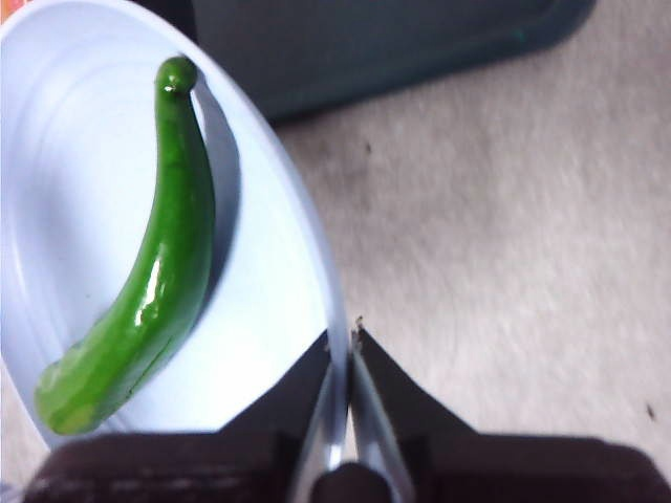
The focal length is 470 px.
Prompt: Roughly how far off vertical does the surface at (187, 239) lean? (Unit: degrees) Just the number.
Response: 30

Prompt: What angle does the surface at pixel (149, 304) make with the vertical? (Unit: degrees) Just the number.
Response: 65

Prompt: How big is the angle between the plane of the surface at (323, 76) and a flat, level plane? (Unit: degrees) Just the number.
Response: 6

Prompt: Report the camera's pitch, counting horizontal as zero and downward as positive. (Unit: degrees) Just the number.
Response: 58

